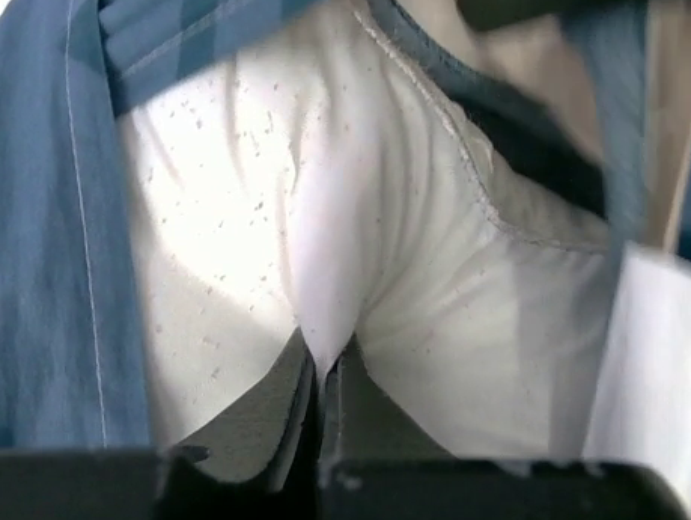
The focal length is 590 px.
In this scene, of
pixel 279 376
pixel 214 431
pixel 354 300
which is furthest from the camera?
pixel 354 300

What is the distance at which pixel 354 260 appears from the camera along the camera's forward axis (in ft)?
0.461

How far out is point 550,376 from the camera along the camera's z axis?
15.0 centimetres

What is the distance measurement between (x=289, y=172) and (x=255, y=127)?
0.049ft

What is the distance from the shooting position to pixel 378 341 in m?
0.146

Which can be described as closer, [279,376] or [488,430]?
[279,376]

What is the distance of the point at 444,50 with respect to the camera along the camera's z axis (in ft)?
0.504

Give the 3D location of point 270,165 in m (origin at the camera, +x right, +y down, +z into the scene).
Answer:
(-0.019, -0.024, 0.148)

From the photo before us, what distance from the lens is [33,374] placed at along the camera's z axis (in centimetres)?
14.4

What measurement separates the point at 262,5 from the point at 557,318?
4.26 inches

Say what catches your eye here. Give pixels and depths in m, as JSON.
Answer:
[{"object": "white pillow", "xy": [265, 189], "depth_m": 0.148}]

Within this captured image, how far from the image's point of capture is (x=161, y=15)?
0.153m

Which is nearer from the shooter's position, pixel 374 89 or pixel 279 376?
pixel 279 376

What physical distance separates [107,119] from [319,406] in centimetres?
10.3

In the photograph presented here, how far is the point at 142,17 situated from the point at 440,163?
0.086 meters

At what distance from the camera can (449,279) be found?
0.152 m

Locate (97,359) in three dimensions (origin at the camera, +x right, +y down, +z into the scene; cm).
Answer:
(-6.0, 2.4, 14.3)

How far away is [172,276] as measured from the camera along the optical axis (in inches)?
5.91
